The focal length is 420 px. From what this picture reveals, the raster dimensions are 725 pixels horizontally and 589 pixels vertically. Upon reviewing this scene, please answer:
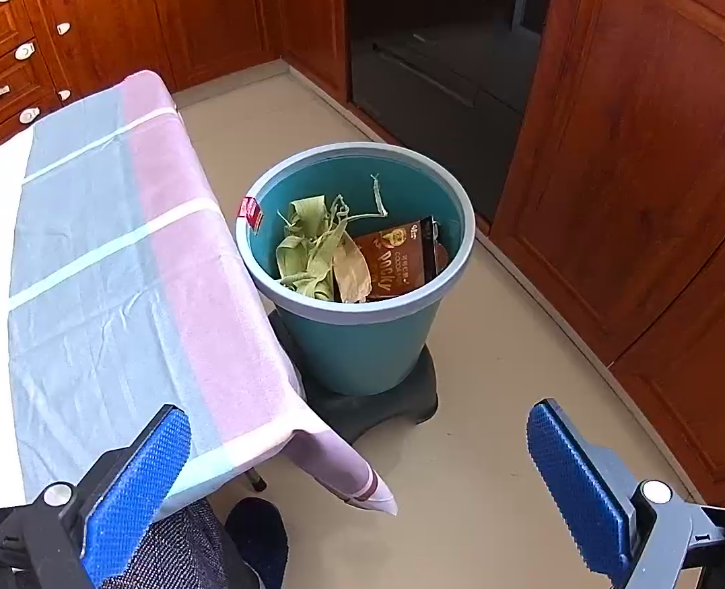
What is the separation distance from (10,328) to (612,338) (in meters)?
0.84

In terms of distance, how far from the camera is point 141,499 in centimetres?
7.8

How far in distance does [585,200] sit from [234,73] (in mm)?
1317

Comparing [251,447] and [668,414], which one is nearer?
[251,447]

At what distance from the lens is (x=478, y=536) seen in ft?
1.96

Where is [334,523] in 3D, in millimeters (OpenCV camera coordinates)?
(-46, 385, 621)

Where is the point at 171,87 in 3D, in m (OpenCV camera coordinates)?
(-0.683, -0.744, 1.242)

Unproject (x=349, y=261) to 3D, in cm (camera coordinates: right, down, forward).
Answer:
(-1.4, -3.6, 45.6)

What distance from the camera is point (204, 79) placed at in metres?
1.29

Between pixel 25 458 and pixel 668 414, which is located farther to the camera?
pixel 668 414

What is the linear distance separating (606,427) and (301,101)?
1334 mm

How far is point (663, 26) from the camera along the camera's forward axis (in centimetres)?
31.1

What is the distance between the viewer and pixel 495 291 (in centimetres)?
87.5

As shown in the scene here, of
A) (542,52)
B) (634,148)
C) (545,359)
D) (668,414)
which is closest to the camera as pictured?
(634,148)

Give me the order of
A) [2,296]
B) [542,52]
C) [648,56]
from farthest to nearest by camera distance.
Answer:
1. [542,52]
2. [648,56]
3. [2,296]

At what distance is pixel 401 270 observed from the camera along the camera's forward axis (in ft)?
1.51

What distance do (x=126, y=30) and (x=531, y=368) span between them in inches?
59.38

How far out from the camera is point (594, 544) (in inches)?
2.54

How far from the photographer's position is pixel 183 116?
1.32 m

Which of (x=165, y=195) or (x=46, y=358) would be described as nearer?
(x=46, y=358)

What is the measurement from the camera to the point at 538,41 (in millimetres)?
491

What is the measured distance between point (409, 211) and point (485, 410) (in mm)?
429

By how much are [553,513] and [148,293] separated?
713 mm
